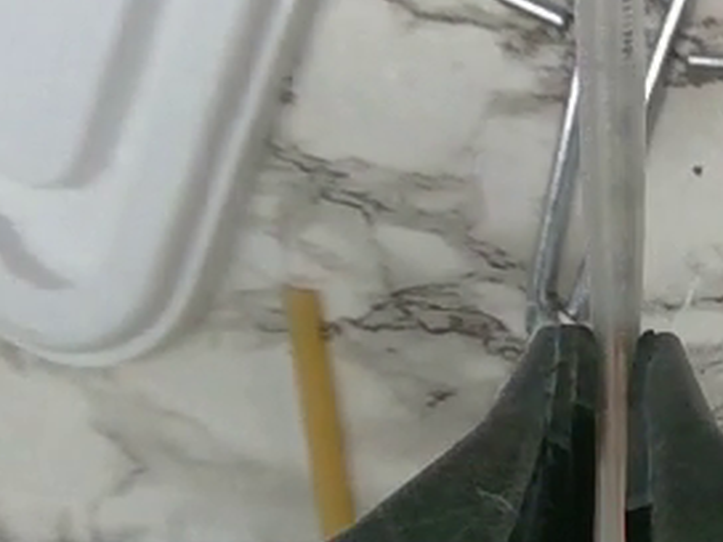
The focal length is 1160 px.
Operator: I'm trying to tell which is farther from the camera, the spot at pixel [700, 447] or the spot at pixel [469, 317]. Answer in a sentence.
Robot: Of the spot at pixel [700, 447] and the spot at pixel [469, 317], the one with the larger depth is the spot at pixel [469, 317].
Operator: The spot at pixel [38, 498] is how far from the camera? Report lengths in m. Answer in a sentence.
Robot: The distance from the camera to the spot at pixel [38, 498] is 0.330 m.
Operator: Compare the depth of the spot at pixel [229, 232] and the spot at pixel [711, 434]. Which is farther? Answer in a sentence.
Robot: Comparing how far the spot at pixel [229, 232] and the spot at pixel [711, 434] are from the camera, the farther is the spot at pixel [229, 232].
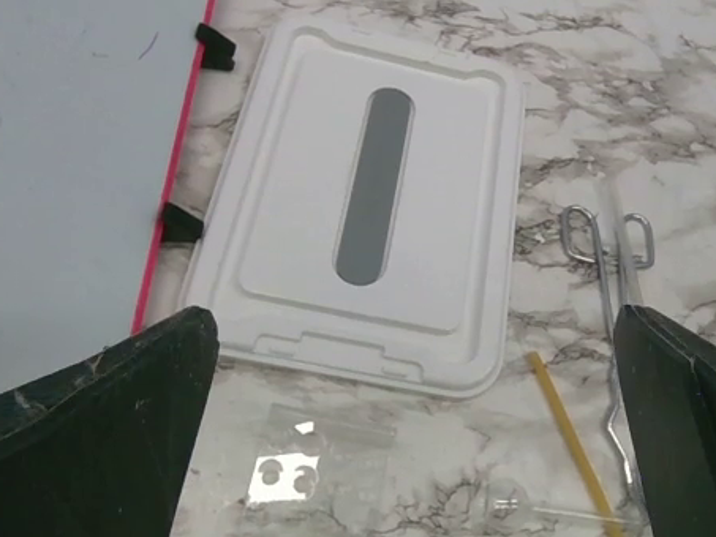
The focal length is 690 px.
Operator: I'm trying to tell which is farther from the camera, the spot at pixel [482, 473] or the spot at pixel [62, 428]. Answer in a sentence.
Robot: Of the spot at pixel [482, 473] and the spot at pixel [62, 428], the one with the larger depth is the spot at pixel [482, 473].
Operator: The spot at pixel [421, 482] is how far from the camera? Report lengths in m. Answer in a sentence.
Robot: The distance from the camera to the spot at pixel [421, 482] is 0.434 m.
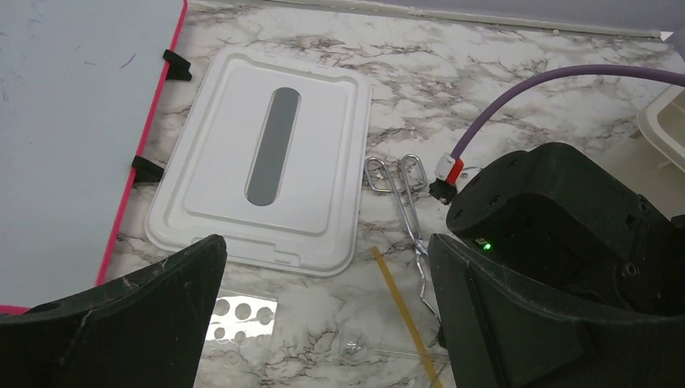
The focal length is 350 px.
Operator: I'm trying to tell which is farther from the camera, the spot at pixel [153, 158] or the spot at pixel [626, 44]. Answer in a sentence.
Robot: Of the spot at pixel [153, 158] and the spot at pixel [626, 44], the one with the larger depth is the spot at pixel [626, 44].
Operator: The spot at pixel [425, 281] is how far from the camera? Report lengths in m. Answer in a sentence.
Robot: The distance from the camera to the spot at pixel [425, 281] is 0.381 m.
